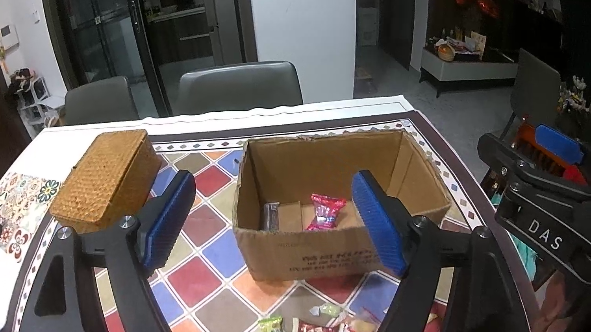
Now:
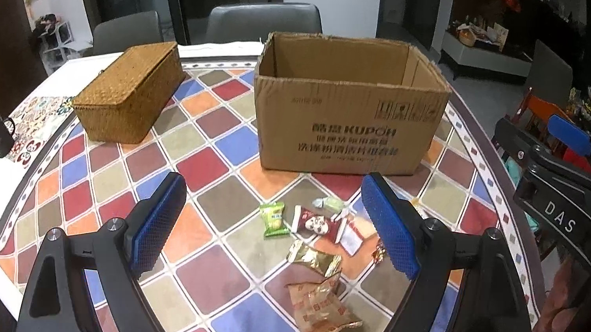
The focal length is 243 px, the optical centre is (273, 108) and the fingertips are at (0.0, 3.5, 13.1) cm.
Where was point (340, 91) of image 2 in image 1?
[330, 235]
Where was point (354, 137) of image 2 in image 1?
[346, 258]
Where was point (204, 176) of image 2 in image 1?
[198, 289]
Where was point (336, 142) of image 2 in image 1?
[328, 263]
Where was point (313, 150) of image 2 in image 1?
[305, 270]
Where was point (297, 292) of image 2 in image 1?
out of view
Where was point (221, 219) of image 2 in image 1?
out of view
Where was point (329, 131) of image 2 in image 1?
[320, 259]
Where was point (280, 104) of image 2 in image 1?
[266, 247]
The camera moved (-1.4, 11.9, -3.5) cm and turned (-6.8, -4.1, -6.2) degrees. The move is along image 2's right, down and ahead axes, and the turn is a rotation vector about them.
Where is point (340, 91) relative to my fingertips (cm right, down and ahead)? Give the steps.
Match in image 1: (330, 235)
Lens distortion: too large to triangulate
Estimated depth ≈ 24.4 cm
Right of the camera ≈ 7.0 cm
Down from the camera ≈ -1.9 cm
From the fingertips = (right, down, depth) - fingertips = (7.0, -1.9, 24.4) - (0.0, 3.5, 13.1) = (7.0, -5.4, 11.3) cm
Between the fingers? no
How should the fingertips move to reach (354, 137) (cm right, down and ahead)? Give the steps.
Match in image 1: (346, 258)
Lens distortion: too large to triangulate
Estimated depth ≈ 27.9 cm
Right of the camera ≈ 9.7 cm
Down from the camera ≈ 3.4 cm
From the fingertips = (right, down, depth) - fingertips = (9.7, 3.4, 27.9) - (0.0, 3.5, 13.1) = (9.7, -0.1, 14.8) cm
Between the fingers? no
